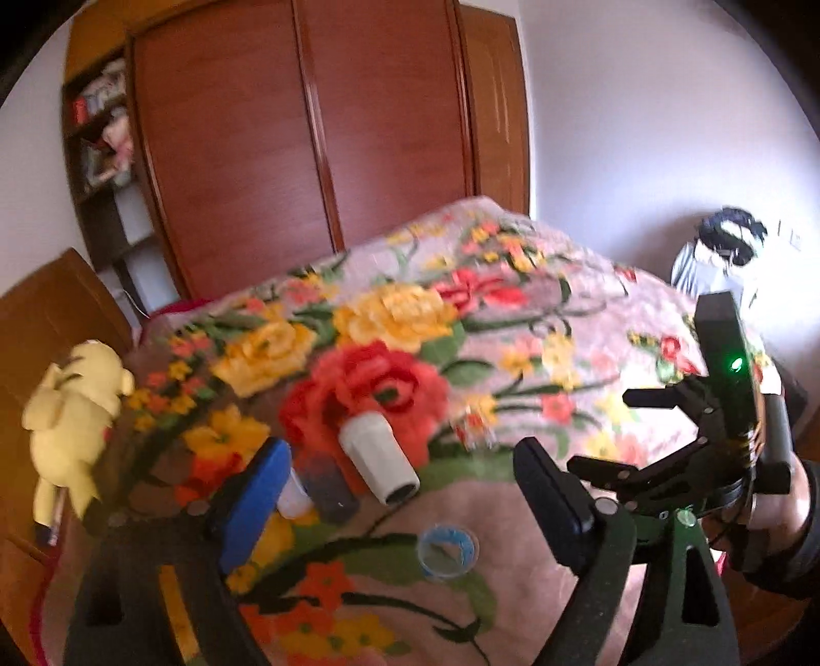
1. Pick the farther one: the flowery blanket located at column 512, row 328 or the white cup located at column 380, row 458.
the flowery blanket
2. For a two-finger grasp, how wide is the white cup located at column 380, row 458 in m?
0.071 metres
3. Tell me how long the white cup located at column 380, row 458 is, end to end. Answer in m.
0.148 metres
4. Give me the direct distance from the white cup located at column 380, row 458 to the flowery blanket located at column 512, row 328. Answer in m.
0.495 metres
